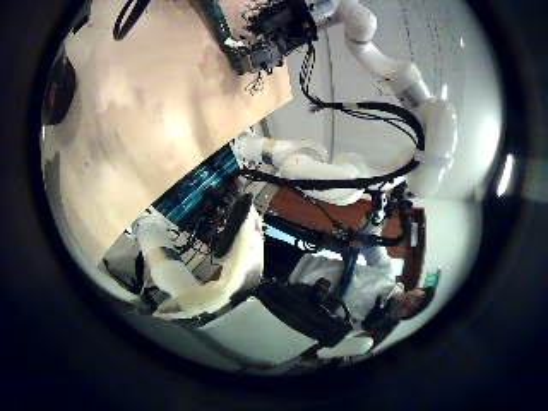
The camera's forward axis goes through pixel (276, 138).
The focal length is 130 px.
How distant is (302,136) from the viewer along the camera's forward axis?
1360mm

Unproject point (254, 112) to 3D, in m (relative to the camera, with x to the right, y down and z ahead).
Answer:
(-0.083, -0.103, 0.488)

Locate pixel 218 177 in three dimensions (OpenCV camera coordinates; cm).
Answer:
(-20.7, 13.8, 43.3)

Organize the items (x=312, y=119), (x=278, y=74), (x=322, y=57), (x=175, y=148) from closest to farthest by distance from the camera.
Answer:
(x=175, y=148) < (x=278, y=74) < (x=322, y=57) < (x=312, y=119)

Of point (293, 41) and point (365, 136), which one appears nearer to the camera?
point (293, 41)

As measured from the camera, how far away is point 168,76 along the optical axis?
22.2 cm

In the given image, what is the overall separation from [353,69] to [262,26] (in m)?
0.858

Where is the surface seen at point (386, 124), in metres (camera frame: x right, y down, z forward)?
(0.903, -0.122, 0.852)

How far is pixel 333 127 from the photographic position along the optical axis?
1133 millimetres

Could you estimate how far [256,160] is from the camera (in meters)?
0.458

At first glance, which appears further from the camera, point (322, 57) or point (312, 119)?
point (312, 119)

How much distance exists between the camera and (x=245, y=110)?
1.470 ft

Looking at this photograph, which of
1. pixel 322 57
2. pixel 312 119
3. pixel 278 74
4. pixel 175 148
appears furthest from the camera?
pixel 312 119

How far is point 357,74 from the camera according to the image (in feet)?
2.613

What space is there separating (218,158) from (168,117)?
0.222 m

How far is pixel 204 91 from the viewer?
31.0 centimetres

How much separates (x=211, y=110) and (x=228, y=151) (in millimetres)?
172

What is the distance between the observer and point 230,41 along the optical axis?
0.259 meters

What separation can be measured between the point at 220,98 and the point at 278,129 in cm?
113.5

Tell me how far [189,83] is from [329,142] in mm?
1239

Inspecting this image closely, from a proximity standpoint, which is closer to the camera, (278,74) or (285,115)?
(278,74)

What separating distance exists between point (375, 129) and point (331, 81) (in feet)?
1.813

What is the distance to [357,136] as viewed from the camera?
1047mm
